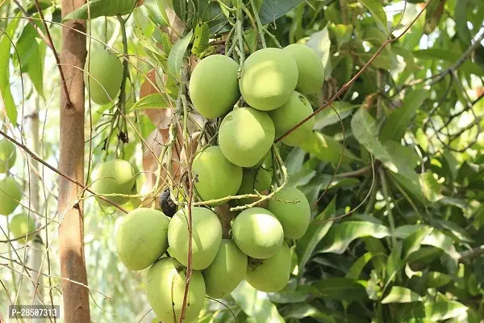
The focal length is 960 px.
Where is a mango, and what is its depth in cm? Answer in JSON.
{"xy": [214, 85], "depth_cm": 123.1}
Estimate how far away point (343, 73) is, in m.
2.05
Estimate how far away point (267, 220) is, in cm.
121.6
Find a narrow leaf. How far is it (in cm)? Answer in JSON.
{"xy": [402, 115], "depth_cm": 190.7}
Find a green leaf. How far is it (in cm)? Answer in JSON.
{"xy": [315, 234], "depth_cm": 179.1}
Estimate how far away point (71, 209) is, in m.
1.40
